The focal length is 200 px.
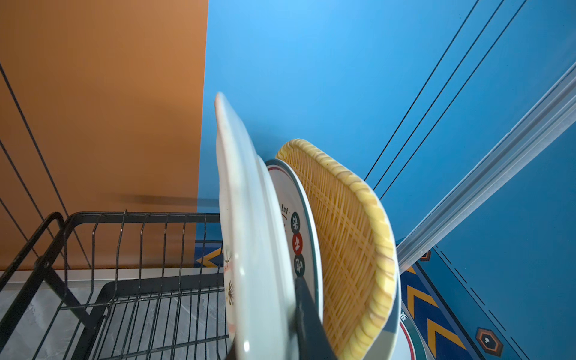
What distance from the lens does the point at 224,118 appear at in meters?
0.093

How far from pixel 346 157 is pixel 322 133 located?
7.4 cm

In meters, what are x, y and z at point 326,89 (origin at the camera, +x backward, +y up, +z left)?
(-0.292, 0.117, -0.065)

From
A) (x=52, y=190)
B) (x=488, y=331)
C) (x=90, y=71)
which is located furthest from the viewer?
(x=488, y=331)

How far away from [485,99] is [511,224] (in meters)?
0.256

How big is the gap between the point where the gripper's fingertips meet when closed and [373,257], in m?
0.061

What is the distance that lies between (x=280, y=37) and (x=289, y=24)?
0.015 meters

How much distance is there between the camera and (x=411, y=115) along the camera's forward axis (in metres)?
0.346

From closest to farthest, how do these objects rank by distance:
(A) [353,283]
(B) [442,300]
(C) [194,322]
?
(A) [353,283] < (C) [194,322] < (B) [442,300]

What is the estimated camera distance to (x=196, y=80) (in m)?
0.256

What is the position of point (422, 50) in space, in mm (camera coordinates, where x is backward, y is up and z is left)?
(-285, 165, -199)

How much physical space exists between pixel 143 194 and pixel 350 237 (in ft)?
1.149

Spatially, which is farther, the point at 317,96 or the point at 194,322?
the point at 194,322

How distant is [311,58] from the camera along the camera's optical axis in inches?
10.41

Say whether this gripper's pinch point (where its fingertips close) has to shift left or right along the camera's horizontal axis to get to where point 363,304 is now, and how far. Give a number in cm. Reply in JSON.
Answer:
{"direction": "right", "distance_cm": 4.9}

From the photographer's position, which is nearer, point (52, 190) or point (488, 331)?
point (52, 190)

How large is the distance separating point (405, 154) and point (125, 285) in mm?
572

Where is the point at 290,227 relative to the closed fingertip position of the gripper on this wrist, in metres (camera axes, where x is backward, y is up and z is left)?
(-0.092, 0.006, -0.007)

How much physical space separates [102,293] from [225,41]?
1.360ft

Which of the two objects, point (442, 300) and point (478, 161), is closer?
point (478, 161)

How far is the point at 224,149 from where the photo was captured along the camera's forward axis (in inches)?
3.34

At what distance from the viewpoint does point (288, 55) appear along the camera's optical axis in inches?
10.15

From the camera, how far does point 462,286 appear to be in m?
0.483

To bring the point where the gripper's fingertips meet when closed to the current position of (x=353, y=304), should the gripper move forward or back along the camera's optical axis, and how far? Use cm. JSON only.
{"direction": "forward", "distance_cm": 3.6}

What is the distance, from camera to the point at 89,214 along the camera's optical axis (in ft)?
0.771

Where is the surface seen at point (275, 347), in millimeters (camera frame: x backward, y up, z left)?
(-61, -48, 2)

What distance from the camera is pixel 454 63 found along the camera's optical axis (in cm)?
30.4
